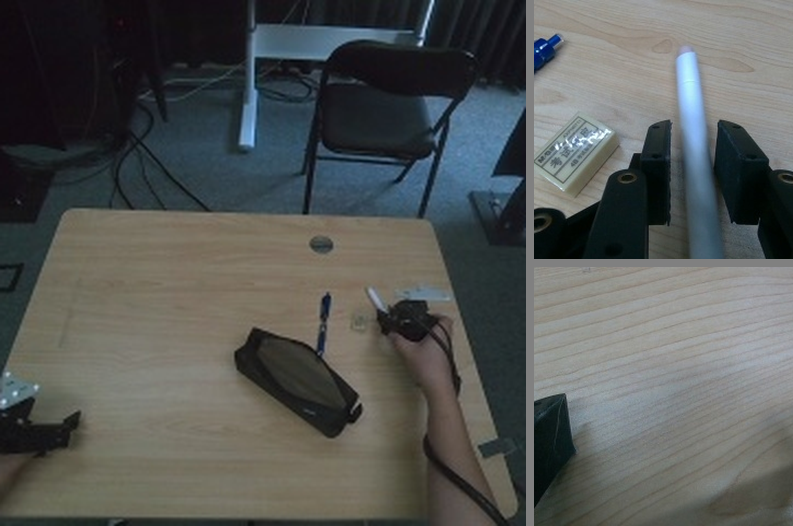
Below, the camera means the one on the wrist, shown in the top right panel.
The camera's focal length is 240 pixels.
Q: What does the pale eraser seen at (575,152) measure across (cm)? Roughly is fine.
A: 3 centimeters.
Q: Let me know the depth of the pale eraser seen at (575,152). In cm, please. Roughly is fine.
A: 10 centimeters.
